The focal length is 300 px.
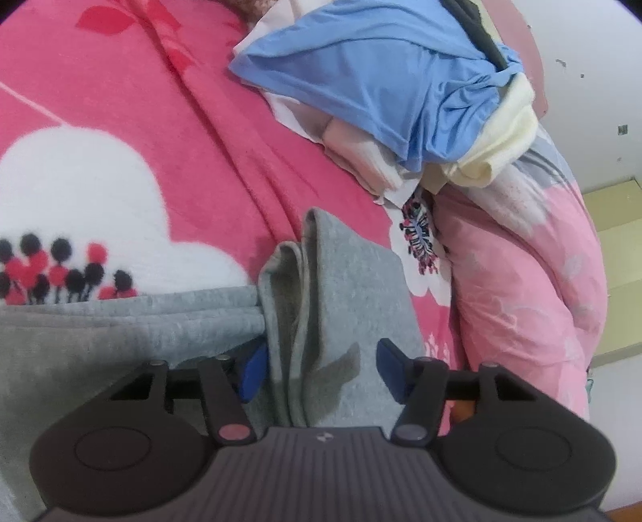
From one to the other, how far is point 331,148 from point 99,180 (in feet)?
0.661

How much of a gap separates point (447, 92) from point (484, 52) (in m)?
0.111

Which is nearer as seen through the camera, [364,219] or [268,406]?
[268,406]

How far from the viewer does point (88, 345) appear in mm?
80

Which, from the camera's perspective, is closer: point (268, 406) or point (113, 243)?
point (113, 243)

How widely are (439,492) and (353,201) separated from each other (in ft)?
0.866

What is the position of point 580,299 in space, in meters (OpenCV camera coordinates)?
(0.425, 0.043, 0.358)

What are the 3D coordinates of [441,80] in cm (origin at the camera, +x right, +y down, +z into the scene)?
(12.6, -20.5, 25.2)

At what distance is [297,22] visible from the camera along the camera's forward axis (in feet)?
0.581

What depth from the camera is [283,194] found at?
18.5 centimetres

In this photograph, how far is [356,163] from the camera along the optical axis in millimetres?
269

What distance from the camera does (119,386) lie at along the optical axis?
0.226 feet

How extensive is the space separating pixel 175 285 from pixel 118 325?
0.044 meters

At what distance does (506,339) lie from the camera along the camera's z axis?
1.095 feet

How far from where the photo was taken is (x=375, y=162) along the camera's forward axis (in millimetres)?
267

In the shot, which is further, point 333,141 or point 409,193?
point 409,193

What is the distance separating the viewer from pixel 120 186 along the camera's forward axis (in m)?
0.117

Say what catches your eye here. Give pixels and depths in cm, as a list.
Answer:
- pink quilt (522, 273): 34.7 cm
- grey garment (120, 321): 9.3 cm
- pink floral blanket (120, 133): 12.0 cm
- blue shirt (381, 76): 21.0 cm
